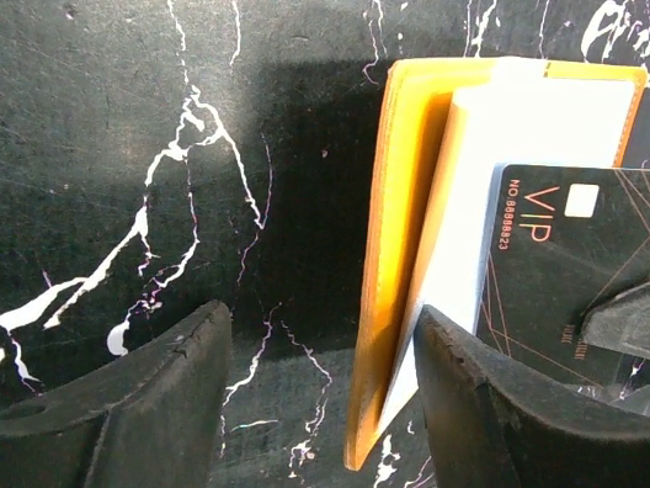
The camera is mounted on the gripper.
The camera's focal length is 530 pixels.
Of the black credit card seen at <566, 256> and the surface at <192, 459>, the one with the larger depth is the black credit card seen at <566, 256>.
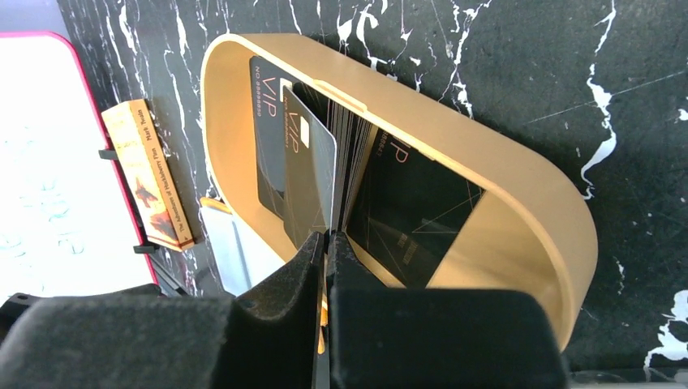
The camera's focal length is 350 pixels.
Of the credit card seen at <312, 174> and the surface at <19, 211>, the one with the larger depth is the surface at <19, 211>.
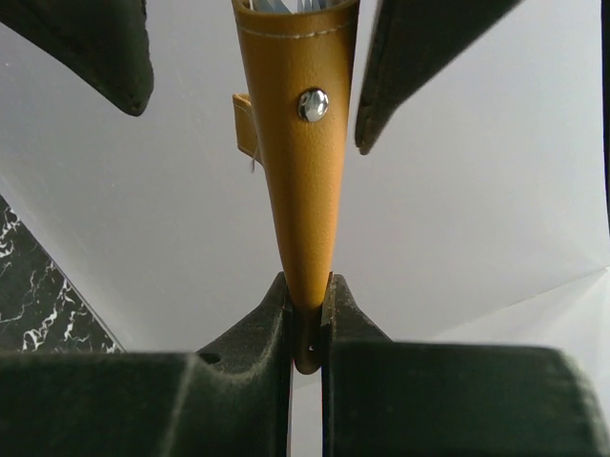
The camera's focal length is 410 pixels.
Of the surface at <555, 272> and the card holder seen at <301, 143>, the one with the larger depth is the surface at <555, 272>.
